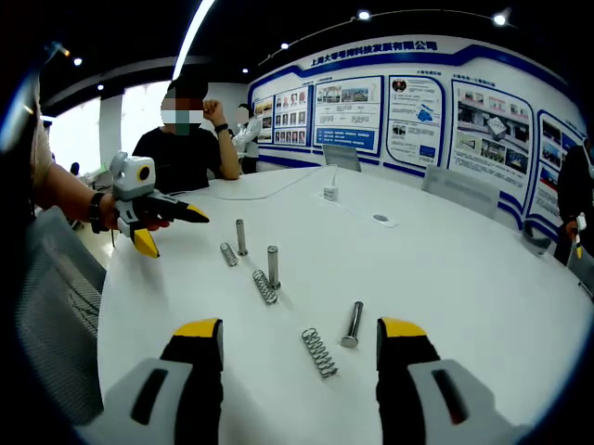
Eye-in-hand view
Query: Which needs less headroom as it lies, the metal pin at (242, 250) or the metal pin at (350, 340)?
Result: The metal pin at (350, 340).
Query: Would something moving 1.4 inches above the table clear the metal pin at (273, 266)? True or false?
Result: False.
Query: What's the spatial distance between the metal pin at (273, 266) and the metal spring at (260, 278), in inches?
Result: Roughly 1.3 inches.
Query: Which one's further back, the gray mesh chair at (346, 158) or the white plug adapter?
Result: The gray mesh chair.
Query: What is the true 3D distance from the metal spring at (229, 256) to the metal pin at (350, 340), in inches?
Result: Roughly 8.2 inches.
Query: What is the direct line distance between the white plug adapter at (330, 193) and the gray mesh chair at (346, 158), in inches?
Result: Roughly 51.0 inches.
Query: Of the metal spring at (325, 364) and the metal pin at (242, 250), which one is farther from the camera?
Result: The metal pin.
